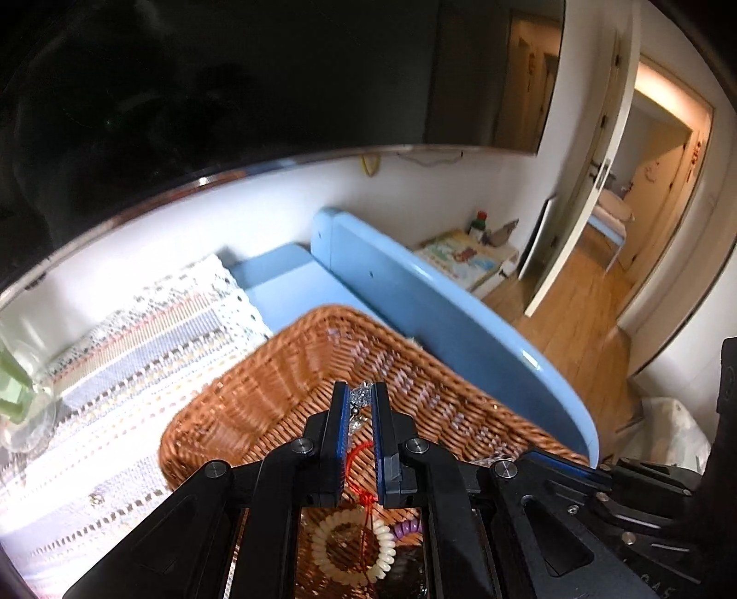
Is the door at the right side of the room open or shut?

The door is open.

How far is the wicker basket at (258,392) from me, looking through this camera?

7.6 in

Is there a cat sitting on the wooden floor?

No, there is no cat on the floor.

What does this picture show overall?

A black two-jawed gripper reaches into a brown wicker basket holding a beaded bracelet and other small items, on a blue piece of furniture beneath a large dark screen in a home.

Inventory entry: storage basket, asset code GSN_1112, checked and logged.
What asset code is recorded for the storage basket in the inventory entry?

The recorded asset code is GSN_1112.

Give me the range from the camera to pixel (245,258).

14.2 in

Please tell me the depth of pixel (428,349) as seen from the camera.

11.4 in

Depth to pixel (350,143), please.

8.9 in

